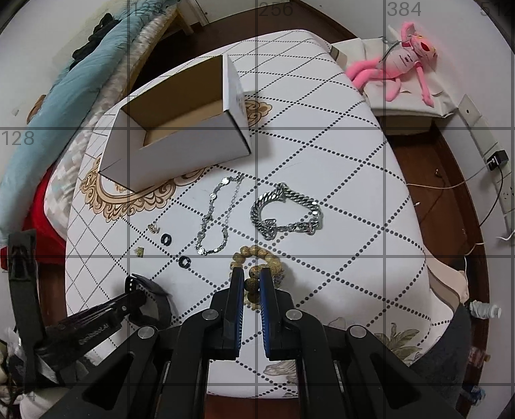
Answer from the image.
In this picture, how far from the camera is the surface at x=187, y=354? 0.049 m
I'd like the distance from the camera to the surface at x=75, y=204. 0.316 m
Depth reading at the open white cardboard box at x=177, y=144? 0.189 m
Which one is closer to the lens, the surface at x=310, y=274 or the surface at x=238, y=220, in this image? the surface at x=310, y=274
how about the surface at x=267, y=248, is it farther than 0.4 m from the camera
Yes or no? no
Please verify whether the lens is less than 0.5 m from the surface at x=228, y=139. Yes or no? yes
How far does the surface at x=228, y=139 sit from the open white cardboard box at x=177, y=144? 0.052 m
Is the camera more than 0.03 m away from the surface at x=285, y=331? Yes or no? yes
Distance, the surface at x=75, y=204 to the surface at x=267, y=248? 0.418 m
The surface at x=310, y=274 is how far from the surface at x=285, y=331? 0.109 m
